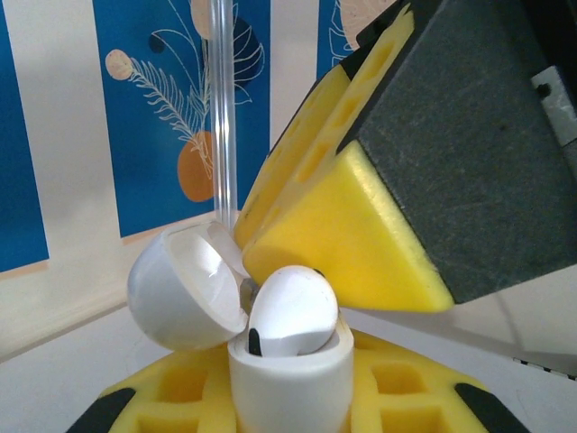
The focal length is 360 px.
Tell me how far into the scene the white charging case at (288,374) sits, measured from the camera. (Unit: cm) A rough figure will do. 5 cm
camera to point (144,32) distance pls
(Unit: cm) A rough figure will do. 65 cm
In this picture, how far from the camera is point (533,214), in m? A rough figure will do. 0.06 m
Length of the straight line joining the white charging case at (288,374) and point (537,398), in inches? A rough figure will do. 23 in
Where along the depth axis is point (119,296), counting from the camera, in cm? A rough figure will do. 69 cm
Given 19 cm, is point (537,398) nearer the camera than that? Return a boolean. false
